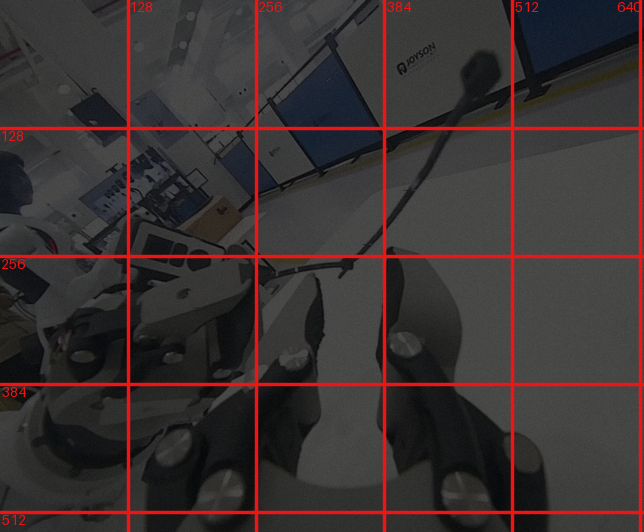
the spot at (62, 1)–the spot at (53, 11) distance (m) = 0.18
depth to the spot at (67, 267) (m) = 1.35
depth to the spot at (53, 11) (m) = 4.33
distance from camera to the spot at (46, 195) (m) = 5.29
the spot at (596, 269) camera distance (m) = 0.25
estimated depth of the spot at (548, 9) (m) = 1.70
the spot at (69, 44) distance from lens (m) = 4.44
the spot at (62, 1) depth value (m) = 4.36
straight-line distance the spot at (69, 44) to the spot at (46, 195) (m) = 2.15
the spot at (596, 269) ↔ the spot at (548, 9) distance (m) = 2.30
